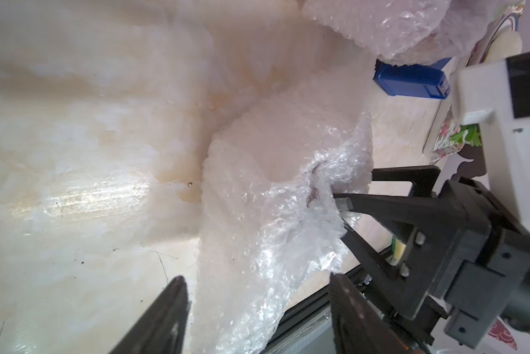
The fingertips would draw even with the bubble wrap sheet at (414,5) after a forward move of 8.3 centimetres.
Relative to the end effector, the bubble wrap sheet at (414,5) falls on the right.
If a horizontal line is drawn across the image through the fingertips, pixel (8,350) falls below it.
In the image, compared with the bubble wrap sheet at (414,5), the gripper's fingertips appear lower.
